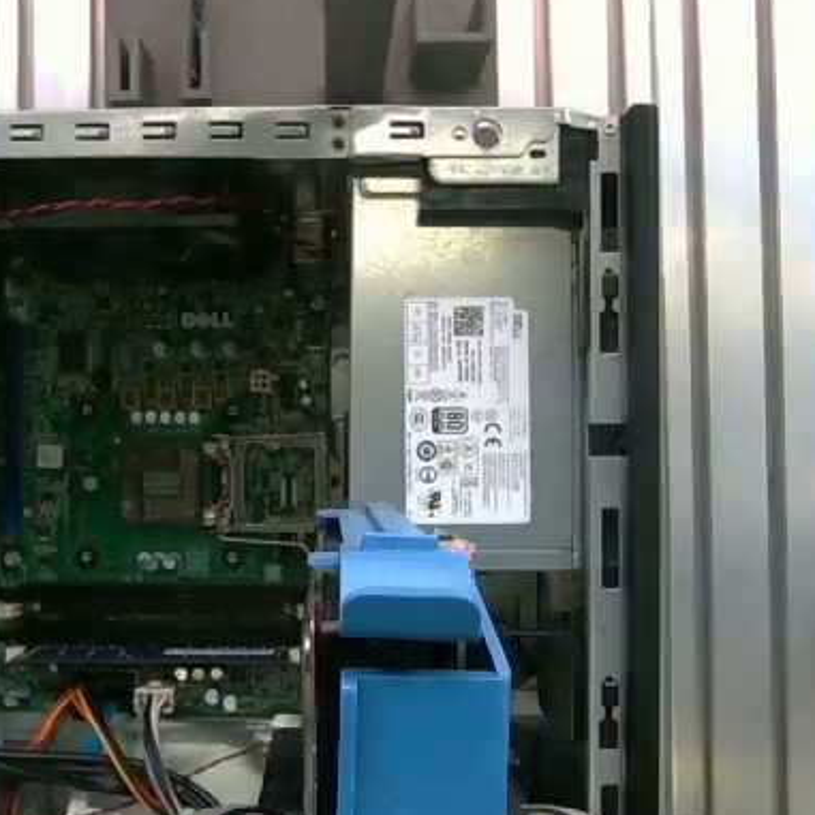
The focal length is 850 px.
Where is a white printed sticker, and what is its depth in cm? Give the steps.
Pixel: (467, 379)
Edges: (467, 298), (467, 523)
Size in the image = 523 - 298 = 225 px
True size ≈ 7.7 cm
Depth = focal length · true size / size in the image = 850 · 7.7 / 225 = 29.1 cm
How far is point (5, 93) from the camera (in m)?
0.458
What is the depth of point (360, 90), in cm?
42.8
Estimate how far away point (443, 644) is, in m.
0.111
